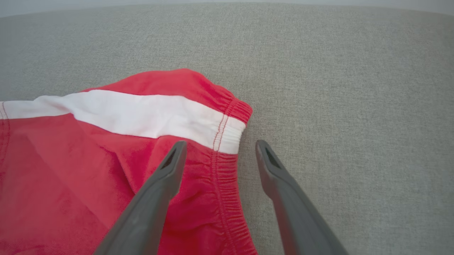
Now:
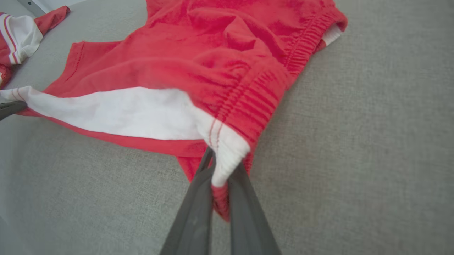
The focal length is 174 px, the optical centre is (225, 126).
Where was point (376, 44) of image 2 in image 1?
[306, 97]
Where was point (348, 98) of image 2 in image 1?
[284, 157]
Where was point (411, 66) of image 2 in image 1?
[334, 120]
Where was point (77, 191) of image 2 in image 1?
out of view
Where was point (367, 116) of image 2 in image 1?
[300, 175]
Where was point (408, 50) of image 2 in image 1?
[332, 102]
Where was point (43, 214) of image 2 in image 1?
out of view
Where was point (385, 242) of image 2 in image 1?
out of view
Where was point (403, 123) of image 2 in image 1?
[327, 178]
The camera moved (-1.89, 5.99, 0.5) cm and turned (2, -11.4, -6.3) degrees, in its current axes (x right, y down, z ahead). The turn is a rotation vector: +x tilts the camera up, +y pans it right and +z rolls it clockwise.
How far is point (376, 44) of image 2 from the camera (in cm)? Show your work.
Match in image 1: (306, 97)
Lens distortion: too large to triangulate
Depth: about 14.6 cm
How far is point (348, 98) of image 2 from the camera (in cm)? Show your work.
Match in image 1: (284, 157)
Lens distortion: small
Without the rotation = (284, 157) rotated by (-2, 11.4, 6.3) degrees = (322, 175)
Shift in y = 175 - 98 = 77 px
Pixels from centre = 175 - 126 = 49 px
Depth = (focal length * move down - pixels from centre * move ahead) / shift = (174 * 5.99 - 49 * 0.5) / 77 = (1042.26 - 24.5) / 77 = 1017.76 / 77 = 13.2 cm
